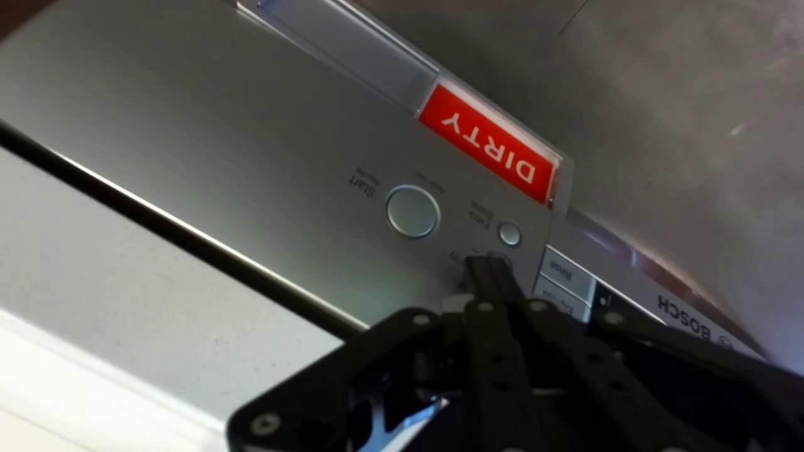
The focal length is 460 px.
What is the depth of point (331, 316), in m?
0.157
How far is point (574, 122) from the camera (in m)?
0.884
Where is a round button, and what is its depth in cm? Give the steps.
Position in the image: (411, 208)
Opposite edges: (386, 211), (438, 211)
Span in pixels = 438 - 386 = 52 px
Real span: about 2.1 cm
Depth = focal length * real span / span in pixels = 460 * 2.1 / 52 = 18.6 cm
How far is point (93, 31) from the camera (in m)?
0.161
